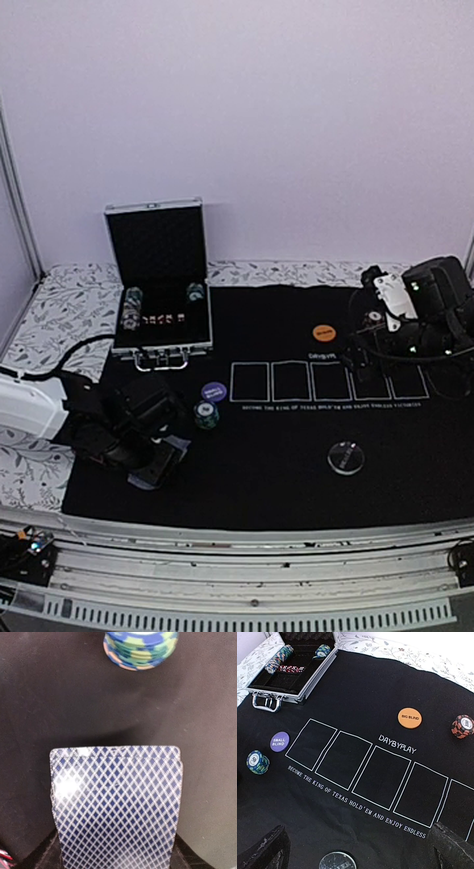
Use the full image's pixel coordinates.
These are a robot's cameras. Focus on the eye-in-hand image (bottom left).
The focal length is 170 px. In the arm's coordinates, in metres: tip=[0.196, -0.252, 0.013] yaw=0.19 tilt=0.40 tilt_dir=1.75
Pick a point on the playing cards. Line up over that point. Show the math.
Playing cards: at (115, 805)
Going straight down, the gripper lands at: (114, 826)
Offset right in the image ~ 0.000 m
Offset up in the image ~ 0.027 m
Image right, in the arm's axes = (cos(yaw), sin(yaw)) = (cos(0.19), sin(0.19)) = (0.982, 0.189)
Image up, in the arm's axes = (-sin(yaw), cos(yaw)) = (-0.189, 0.982)
Move = offset right * image right + offset up * image up = 0.000 * (0.982, 0.189) + 0.027 * (-0.189, 0.982) = (-0.005, 0.027) m
Target = tip + move = (0.196, -0.252) + (-0.005, 0.027) = (0.191, -0.225) m
Distance to move = sqrt((-0.005)**2 + 0.027**2) = 0.027 m
Lined up already (within 0.02 m)? 0.027 >= 0.02, so no
